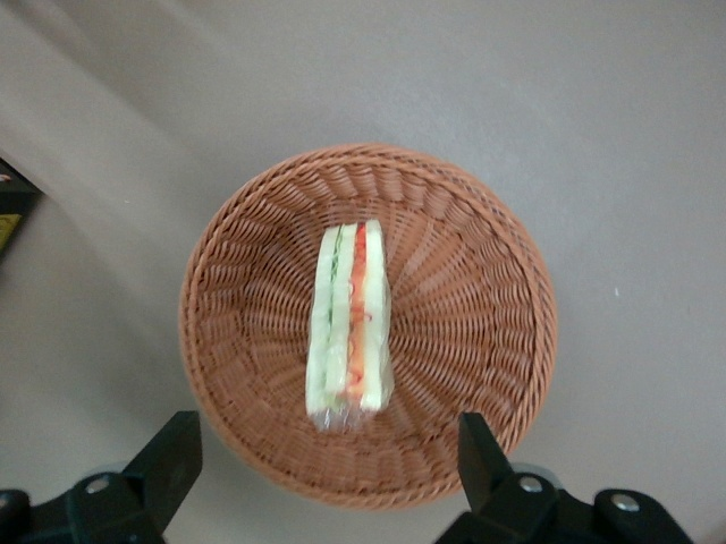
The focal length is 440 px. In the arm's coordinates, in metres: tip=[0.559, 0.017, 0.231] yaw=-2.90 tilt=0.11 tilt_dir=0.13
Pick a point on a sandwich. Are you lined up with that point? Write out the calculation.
Sandwich: at (349, 333)
Going straight down, the gripper lands at: (367, 327)
Error right in the image ≈ -0.011 m
Error up in the image ≈ -0.003 m
Image right, in the arm's axes = (cos(yaw), sin(yaw)) = (cos(-2.90), sin(-2.90)) = (-0.971, -0.239)
Image up, in the arm's axes = (-sin(yaw), cos(yaw)) = (0.239, -0.971)
Move = error right × image right + error up × image up = -0.011 × (-0.971, -0.239) + (-0.003) × (0.239, -0.971) = (0.010, 0.006) m
Target = tip + move = (0.559, 0.017) + (0.010, 0.006) = (0.569, 0.023) m
Distance to move = √(0.010² + 0.006²) = 0.012 m
Lined up (within 0.02 m)? 0.012 < 0.02, so yes
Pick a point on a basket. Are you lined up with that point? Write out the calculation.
Basket: at (477, 307)
Going straight down, the gripper lands at: (367, 327)
Error right in the image ≈ 0.083 m
Error up in the image ≈ -0.005 m (measured parallel to the ground, though from here the point appears above the landing spot)
Image right, in the arm's axes = (cos(yaw), sin(yaw)) = (cos(-2.90), sin(-2.90)) = (-0.971, -0.239)
Image up, in the arm's axes = (-sin(yaw), cos(yaw)) = (0.239, -0.971)
Move = error right × image right + error up × image up = 0.083 × (-0.971, -0.239) + (-0.005) × (0.239, -0.971) = (-0.082, -0.015) m
Target = tip + move = (0.559, 0.017) + (-0.082, -0.015) = (0.477, 0.002) m
Distance to move = √((-0.082)² + (-0.015)²) = 0.083 m
Lined up (within 0.02 m)? 0.083 ≥ 0.02, so no
